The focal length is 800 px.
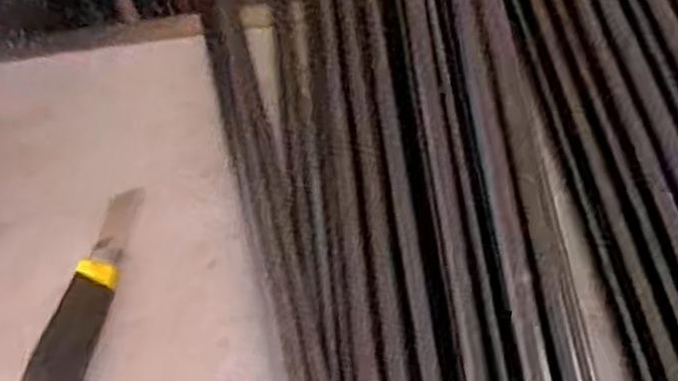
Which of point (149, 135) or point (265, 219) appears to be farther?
point (149, 135)

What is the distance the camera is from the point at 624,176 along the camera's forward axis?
22.86 inches

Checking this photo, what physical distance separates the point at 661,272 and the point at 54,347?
1.359ft

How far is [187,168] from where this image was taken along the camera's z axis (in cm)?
60.4

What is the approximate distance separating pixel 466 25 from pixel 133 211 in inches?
11.35

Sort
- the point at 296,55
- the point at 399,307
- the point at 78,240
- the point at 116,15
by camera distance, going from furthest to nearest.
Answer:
the point at 116,15, the point at 296,55, the point at 78,240, the point at 399,307

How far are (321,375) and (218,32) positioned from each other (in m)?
0.318

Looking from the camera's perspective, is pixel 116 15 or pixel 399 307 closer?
pixel 399 307

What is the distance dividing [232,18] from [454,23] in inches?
7.40

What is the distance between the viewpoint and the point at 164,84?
0.630 m

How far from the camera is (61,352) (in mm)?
535

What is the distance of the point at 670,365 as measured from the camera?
0.512m

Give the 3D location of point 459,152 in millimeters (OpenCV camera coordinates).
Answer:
(85, -26, 561)

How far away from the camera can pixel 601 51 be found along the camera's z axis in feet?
2.096

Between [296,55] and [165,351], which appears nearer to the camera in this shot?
[165,351]

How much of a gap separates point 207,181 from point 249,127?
0.170ft

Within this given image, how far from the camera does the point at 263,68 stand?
2.093 feet

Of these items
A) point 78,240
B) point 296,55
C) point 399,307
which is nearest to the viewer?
point 399,307

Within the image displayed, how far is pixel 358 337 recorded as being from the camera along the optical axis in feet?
1.620

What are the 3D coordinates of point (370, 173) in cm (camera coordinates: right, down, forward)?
(2.2, -1.1, 56.2)

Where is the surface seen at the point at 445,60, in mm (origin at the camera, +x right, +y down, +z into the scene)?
(80, -97, 603)

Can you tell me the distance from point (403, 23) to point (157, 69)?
7.74 inches

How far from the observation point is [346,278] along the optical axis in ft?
1.692
